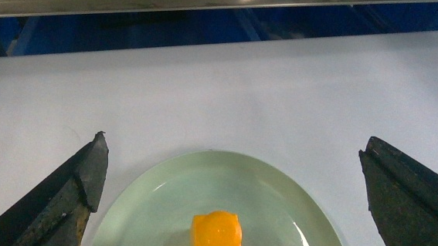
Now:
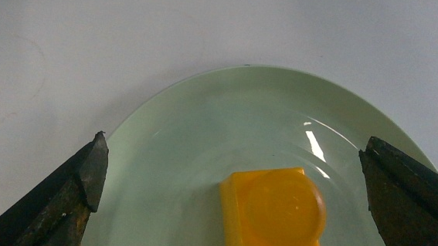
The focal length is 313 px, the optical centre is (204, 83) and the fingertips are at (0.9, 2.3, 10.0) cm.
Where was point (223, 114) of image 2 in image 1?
[195, 182]
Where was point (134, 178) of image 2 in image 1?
[133, 224]
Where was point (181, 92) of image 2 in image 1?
[167, 167]
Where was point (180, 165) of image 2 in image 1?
[164, 216]
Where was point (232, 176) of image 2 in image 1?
[193, 216]
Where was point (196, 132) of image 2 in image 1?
[176, 194]
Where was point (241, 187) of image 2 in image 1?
[198, 224]
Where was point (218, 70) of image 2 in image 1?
[191, 153]
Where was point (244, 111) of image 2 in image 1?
[209, 181]
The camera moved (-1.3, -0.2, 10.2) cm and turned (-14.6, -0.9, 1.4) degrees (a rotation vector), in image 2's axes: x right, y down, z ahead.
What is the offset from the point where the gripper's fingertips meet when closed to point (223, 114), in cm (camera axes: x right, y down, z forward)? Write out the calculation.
Same point in image 1: (195, 182)
Lens distortion: small
Corrected for the turn = (195, 182) rotated by (14.6, 0.9, -1.4) degrees = (202, 99)
Parallax in x = 202 − 223 = -21 px
Pixels from centre = 202 − 204 = -2 px
Depth = (focal length × move right − pixels from centre × move ahead) ÷ parallax = (313 × (-1.3) − (-2) × 10.2) ÷ (-21) = (-406.9 − (-20.4)) ÷ (-21) = -386.5 ÷ (-21) = 18.4 cm
Right of the camera = (x − centre x) × depth ÷ focal length = (223 − 204) × 18.4 ÷ 313 = 1.1 cm
Down from the camera = (y − centre y) × depth ÷ focal length = (114 − 83) × 18.4 ÷ 313 = 1.8 cm
Offset = (right, down, depth) − fingertips = (1.1, 1.8, 18.4) − (0.9, 2.3, 10.0) = (0.2, -0.5, 8.4) cm
Would closing now pinch that exact spot? no
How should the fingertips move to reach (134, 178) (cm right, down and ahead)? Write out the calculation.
Same point in image 1: (133, 224)
Lens distortion: small
Corrected for the turn = (133, 224) rotated by (14.6, 0.9, -1.4) degrees = (146, 137)
Parallax in y = 137 − 178 = -41 px
Pixels from centre = 137 − 83 = 54 px
Depth = (focal length × move down − pixels from centre × move ahead) ÷ parallax = (313 × (-0.2) − 54 × 10.2) ÷ (-41) = (-62.6 − 550.8) ÷ (-41) = -613.4 ÷ (-41) = 15.0 cm
Right of the camera = (x − centre x) × depth ÷ focal length = (134 − 204) × 15.0 ÷ 313 = -3.4 cm
Down from the camera = (y − centre y) × depth ÷ focal length = (178 − 83) × 15.0 ÷ 313 = 4.6 cm
Offset = (right, down, depth) − fingertips = (-3.4, 4.6, 15.0) − (0.9, 2.3, 10.0) = (-4.3, 2.3, 5.0) cm
Would closing now pinch that exact spot? no
